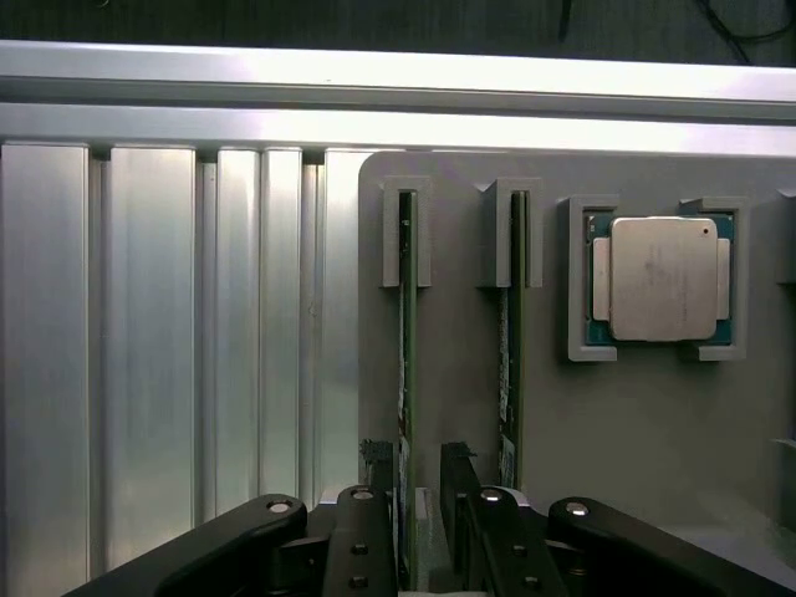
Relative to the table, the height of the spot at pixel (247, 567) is 10 centimeters.
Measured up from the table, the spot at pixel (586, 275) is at 2 centimeters.
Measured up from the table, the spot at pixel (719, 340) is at 2 centimeters.
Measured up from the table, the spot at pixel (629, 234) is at 2 centimeters.
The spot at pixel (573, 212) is 2 centimeters above the table.
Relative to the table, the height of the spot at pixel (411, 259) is 4 centimeters.
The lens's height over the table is 19 centimeters.
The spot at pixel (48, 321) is 0 centimeters above the table.
